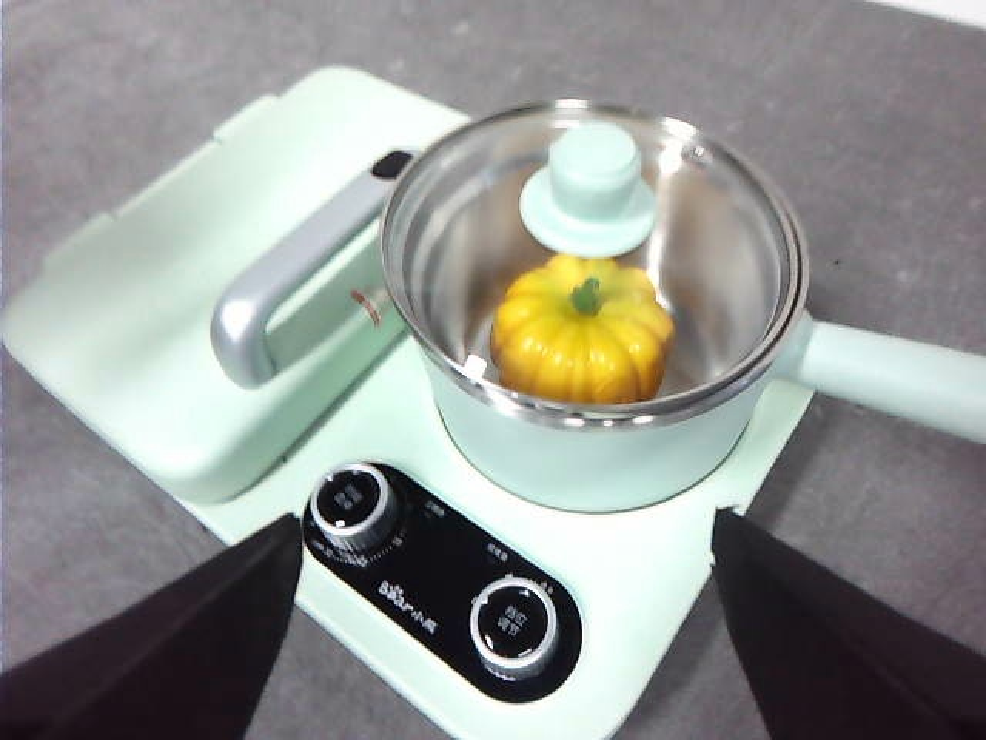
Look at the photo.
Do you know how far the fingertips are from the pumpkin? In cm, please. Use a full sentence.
The gap from the gripper tips to the pumpkin is around 17.6 cm.

